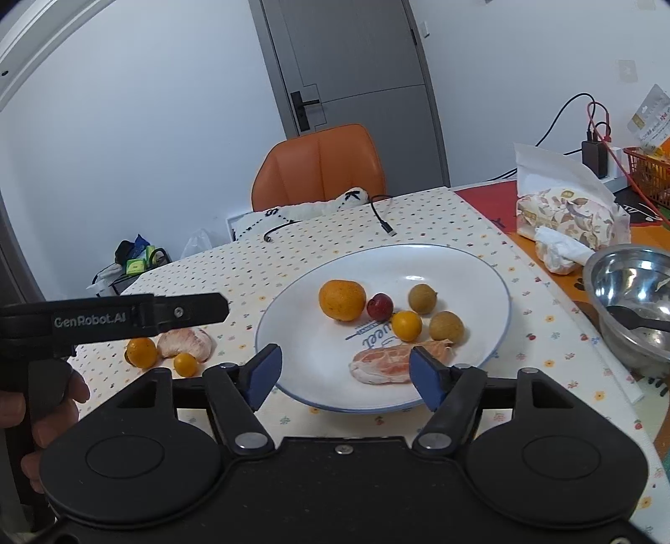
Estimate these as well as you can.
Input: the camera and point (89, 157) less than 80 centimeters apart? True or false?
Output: false
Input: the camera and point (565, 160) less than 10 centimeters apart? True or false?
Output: false
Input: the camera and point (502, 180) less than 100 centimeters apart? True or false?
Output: true
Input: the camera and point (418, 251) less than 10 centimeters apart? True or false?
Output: false
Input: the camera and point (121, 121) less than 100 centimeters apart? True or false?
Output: false
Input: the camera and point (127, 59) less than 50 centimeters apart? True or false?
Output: false
